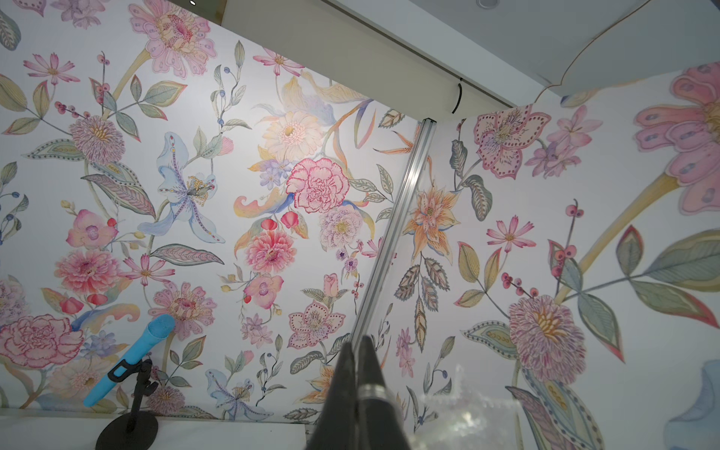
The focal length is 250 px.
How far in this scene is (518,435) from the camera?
32.8cm

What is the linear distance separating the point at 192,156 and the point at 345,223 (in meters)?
0.409

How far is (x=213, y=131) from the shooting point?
0.598 meters

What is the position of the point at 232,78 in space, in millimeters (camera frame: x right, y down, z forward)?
(-279, -299, 588)

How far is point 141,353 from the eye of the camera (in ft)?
1.837

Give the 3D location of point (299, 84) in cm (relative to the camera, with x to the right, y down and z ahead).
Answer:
(-13.1, -30.5, 62.7)

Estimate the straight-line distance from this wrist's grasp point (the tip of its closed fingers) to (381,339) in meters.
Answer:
0.653

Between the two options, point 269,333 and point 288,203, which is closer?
point 288,203

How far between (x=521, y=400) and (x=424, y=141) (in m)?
0.567

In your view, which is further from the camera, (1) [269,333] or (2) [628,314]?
(1) [269,333]

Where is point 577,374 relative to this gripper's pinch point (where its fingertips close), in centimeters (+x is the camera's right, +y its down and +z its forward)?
(26.1, 12.1, 19.5)

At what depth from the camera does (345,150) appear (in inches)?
27.01

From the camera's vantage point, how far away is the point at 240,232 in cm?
65.5

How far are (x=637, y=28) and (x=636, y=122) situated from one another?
6.340 feet

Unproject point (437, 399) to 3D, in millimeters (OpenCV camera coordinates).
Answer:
(159, 316, 463)

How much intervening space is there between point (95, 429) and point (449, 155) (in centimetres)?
103.9

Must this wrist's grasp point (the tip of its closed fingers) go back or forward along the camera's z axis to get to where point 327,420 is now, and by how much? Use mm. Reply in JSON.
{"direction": "back", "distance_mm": 34}

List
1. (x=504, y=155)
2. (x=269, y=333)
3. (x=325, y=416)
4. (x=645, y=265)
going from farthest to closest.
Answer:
(x=269, y=333) → (x=504, y=155) → (x=645, y=265) → (x=325, y=416)

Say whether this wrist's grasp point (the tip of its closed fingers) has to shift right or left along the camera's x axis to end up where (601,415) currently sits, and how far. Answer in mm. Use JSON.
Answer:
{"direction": "right", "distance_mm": 262}

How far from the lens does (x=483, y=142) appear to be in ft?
1.705

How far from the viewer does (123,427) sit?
23.51 inches

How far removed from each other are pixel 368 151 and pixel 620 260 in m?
0.538

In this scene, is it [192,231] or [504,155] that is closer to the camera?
[504,155]

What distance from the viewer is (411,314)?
598 mm

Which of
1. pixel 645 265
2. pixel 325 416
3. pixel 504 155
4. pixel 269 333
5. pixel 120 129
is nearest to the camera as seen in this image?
pixel 325 416

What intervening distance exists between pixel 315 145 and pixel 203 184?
288 millimetres

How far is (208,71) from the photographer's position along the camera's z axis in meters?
0.573
